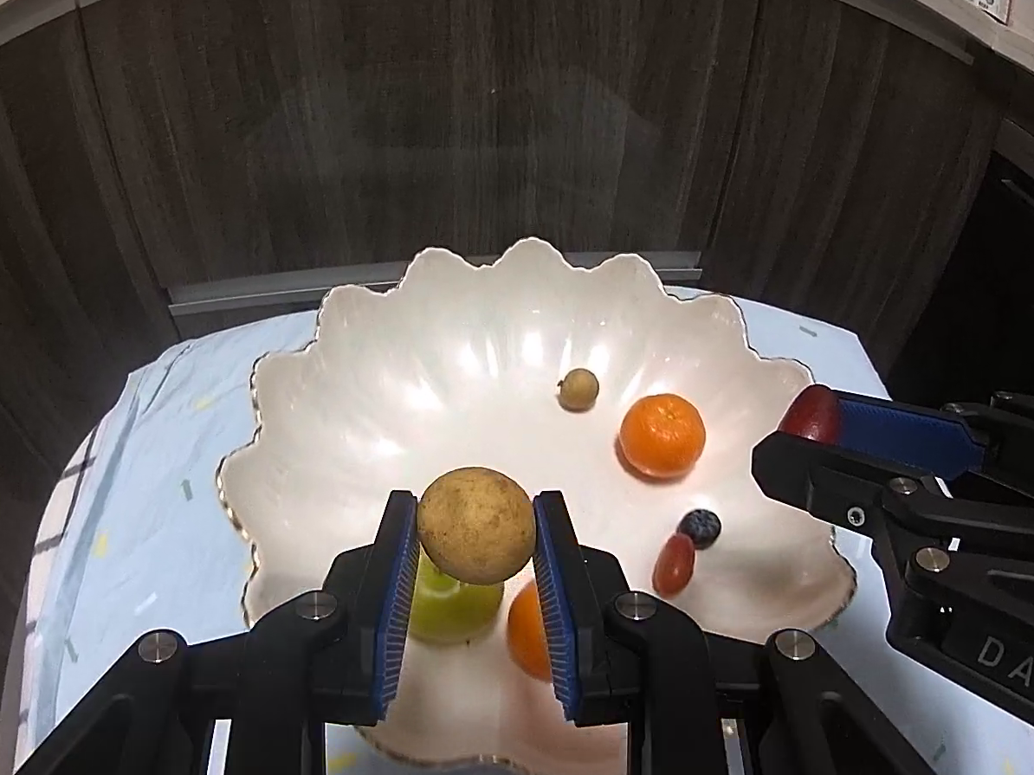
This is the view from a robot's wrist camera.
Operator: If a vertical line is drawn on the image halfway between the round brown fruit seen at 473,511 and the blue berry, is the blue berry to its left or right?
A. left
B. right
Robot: B. right
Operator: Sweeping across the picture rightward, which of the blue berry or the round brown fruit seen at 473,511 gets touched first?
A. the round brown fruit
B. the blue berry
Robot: A. the round brown fruit
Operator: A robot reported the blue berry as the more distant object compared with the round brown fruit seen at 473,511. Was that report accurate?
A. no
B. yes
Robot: B. yes
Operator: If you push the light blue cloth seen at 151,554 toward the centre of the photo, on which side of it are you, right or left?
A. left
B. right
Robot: A. left
